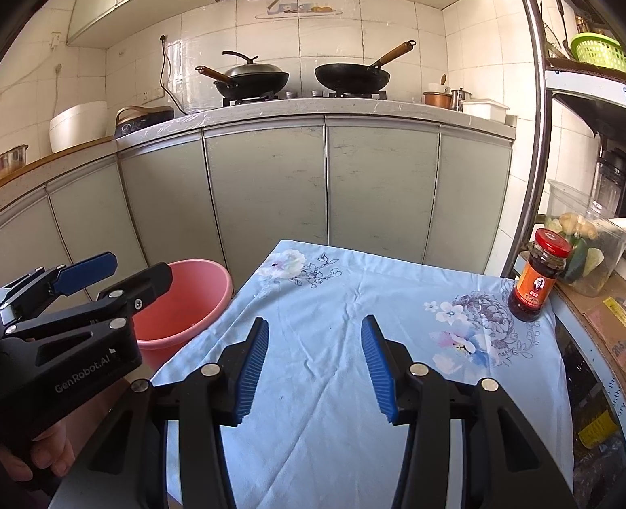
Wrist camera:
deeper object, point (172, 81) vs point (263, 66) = point (172, 81)
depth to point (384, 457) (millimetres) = 165
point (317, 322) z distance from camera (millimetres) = 325
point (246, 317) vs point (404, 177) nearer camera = point (246, 317)
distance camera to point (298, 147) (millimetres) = 735
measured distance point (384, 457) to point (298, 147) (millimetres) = 780
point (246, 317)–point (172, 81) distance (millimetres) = 1441
